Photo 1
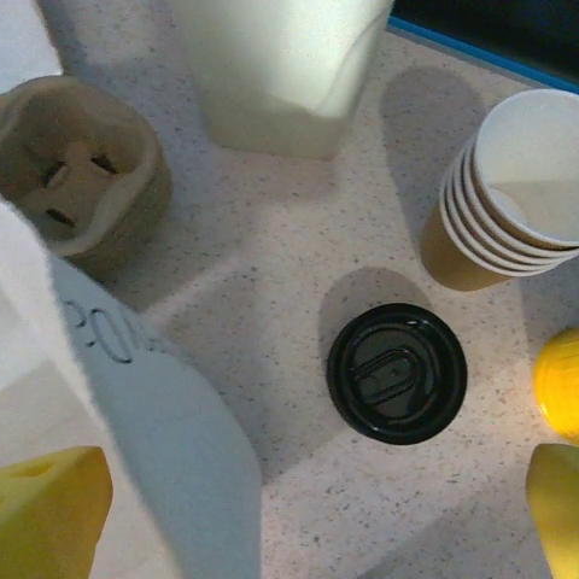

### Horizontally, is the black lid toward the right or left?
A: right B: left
A

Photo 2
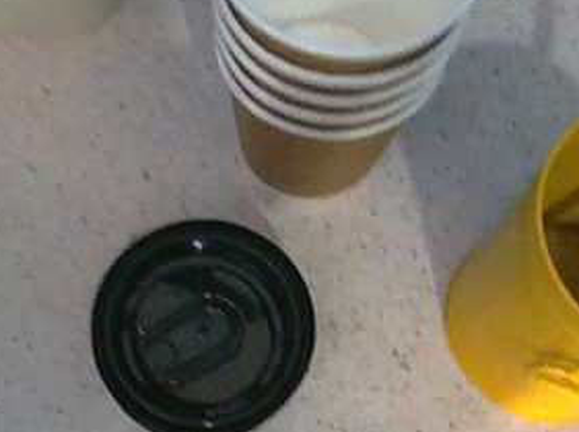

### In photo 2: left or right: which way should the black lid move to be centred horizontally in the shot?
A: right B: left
A

